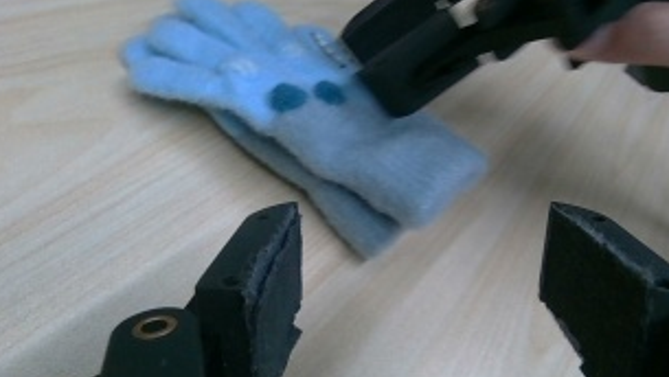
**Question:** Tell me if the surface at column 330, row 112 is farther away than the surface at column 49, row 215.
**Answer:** Yes

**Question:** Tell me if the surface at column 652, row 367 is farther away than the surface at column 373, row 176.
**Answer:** No

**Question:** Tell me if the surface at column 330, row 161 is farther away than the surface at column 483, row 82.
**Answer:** No

